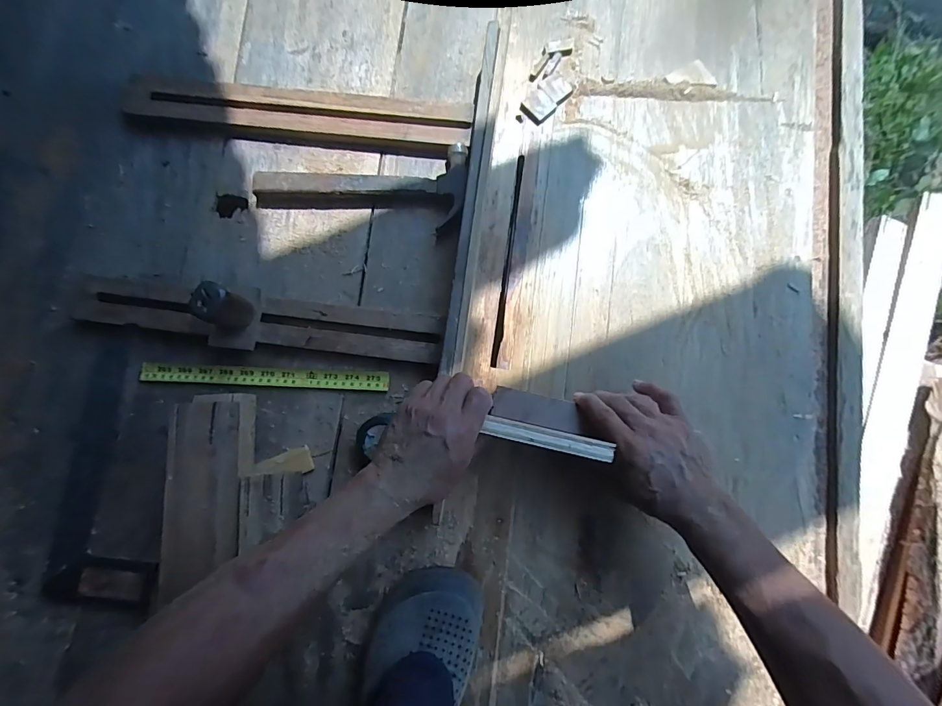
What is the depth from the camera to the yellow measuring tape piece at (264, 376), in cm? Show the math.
Opposite edges: (140, 372), (390, 382)
Real size parallel to the image plane ≈ 30.4 cm
Size in pixels = √((390 - 140)² + (382 - 372)²) = 250 px
Focal length ≈ 410 px
Distance = focal length · real size / size in pixels = 410 · 30.4 / 250 = 49.9 cm
